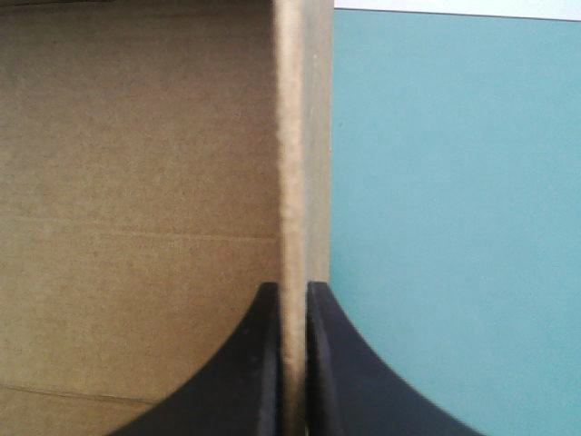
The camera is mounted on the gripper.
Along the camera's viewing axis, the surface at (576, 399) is 361 mm out.
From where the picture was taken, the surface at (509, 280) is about 394 mm away.
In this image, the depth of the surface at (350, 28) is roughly 493 mm.
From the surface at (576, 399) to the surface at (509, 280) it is 102 mm.
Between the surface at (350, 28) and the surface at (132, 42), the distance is 376 mm.
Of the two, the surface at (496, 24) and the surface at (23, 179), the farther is the surface at (496, 24).
